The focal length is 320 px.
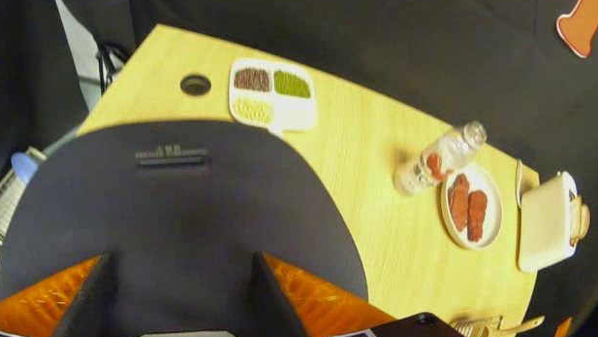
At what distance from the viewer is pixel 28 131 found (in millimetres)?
784

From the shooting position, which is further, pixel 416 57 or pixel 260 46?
pixel 260 46

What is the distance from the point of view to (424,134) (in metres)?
0.656

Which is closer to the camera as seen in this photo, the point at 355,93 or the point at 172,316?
the point at 172,316

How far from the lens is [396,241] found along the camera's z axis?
0.509 m

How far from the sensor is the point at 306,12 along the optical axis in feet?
1.742

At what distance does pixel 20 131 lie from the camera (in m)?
0.729

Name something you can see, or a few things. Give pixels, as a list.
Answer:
- rice cooker [181,211]

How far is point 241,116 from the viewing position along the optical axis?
1.703ft

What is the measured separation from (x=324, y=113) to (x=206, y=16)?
364 mm

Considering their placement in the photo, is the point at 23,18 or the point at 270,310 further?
the point at 23,18

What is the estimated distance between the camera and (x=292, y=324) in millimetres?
104

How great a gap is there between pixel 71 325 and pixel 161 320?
86mm

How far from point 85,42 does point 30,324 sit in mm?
1218

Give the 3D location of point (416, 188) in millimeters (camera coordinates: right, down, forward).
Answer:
(210, 43, 520)

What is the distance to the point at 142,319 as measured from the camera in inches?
5.84

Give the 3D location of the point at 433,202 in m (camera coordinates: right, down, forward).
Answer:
(0.274, 0.079, 0.574)

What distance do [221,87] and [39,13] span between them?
667mm
